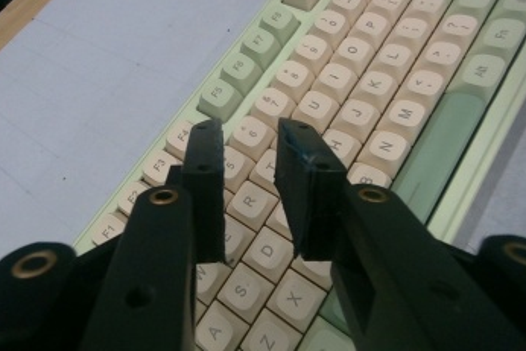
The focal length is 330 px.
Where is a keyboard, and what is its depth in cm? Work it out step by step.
Position in the image: (399, 66)
Edges: (227, 53), (456, 233)
Span in pixels = √((456 − 227)² + (233 − 53)²) = 291 px
Actual span ≈ 13.6 cm
Depth = focal length × actual span / span in pixels = 330 × 13.6 / 291 = 15.4 cm
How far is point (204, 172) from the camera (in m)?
0.08
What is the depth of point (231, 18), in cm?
24.7
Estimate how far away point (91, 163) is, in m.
0.22
